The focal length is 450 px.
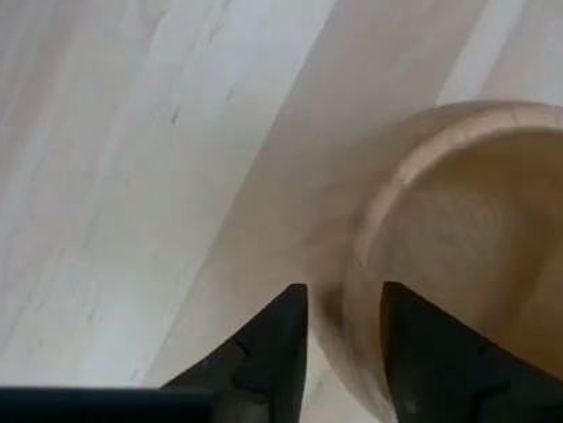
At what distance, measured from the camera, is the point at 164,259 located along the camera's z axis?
158 mm

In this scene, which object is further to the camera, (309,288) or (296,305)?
(309,288)

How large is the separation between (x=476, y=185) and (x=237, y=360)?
0.11m

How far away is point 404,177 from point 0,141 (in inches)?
5.06

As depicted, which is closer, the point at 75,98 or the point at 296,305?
the point at 296,305

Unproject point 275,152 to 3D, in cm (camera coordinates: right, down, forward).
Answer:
(-0.2, -2.1, 15.7)

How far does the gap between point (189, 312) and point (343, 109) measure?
91 mm

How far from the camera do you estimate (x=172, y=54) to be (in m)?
0.15

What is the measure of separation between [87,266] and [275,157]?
75mm

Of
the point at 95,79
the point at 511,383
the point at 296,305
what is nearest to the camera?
the point at 511,383

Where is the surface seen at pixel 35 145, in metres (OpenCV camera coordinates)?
(-0.080, -0.022, 0.150)

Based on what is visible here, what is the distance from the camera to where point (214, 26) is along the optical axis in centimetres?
15.1

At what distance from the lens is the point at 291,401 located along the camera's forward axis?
0.07m

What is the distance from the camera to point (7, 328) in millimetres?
156

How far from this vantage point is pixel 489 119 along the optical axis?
0.348ft

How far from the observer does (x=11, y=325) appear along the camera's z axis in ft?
0.51

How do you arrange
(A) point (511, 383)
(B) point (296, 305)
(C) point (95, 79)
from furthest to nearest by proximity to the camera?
(C) point (95, 79) > (B) point (296, 305) > (A) point (511, 383)

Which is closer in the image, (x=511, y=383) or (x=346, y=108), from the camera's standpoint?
(x=511, y=383)

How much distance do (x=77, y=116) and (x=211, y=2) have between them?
2.27 inches

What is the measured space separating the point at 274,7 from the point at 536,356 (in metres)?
0.14

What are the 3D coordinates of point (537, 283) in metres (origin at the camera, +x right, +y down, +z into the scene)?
(0.087, 0.024, 0.146)

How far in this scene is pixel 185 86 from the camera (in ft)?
0.50

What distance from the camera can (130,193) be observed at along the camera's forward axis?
0.15m
